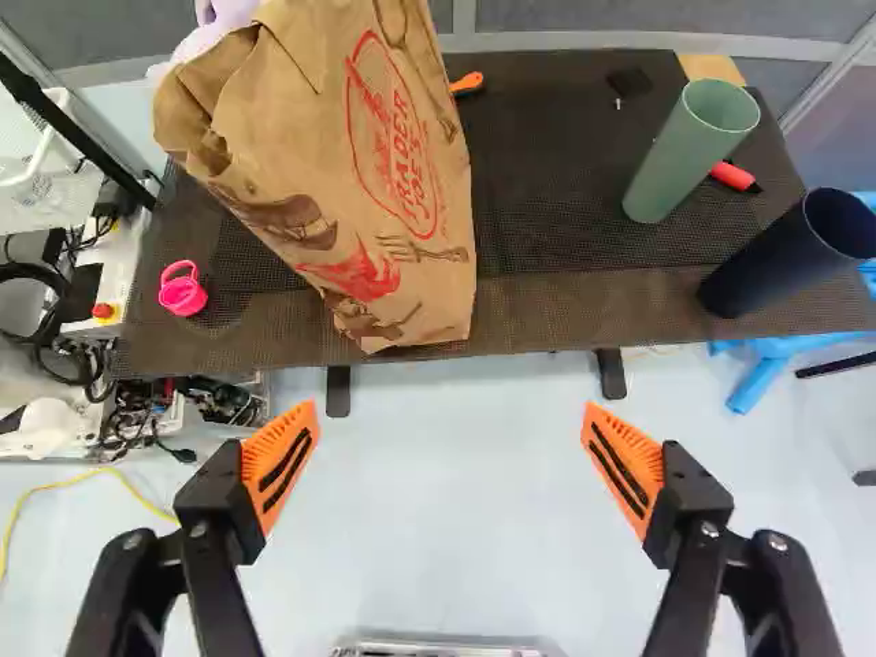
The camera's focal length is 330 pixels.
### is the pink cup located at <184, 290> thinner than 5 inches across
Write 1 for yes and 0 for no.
1

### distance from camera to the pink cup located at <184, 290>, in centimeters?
44.6 centimeters.

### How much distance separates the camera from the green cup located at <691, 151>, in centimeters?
37.9 centimeters.

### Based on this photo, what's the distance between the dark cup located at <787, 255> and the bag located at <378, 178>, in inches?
17.0 inches.

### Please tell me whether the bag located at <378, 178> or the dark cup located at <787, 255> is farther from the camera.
The dark cup.

